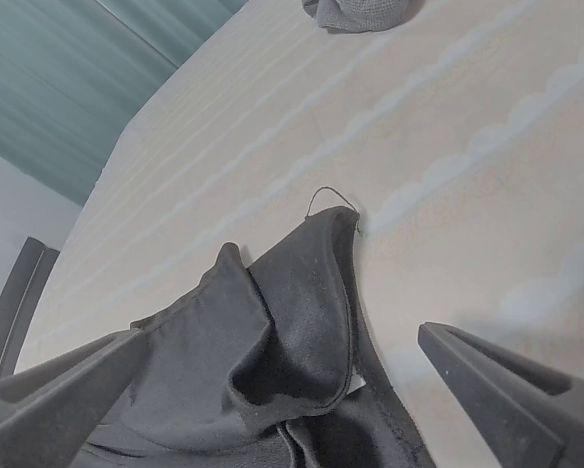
### From the camera's point of view, which is nearer: the point at (357, 333) or the point at (415, 153)?
Options: the point at (415, 153) | the point at (357, 333)
the point at (357, 333)

### I'd like the distance from the camera to the point at (509, 203).
Options: 70 mm | 43 mm | 115 mm
115 mm

### How far does the point at (340, 303) lie from the point of view of this shot?
Options: 138 mm | 97 mm
138 mm

### Where along the depth axis is the point at (396, 369), counting from the camera?
Options: 121 mm | 60 mm
121 mm

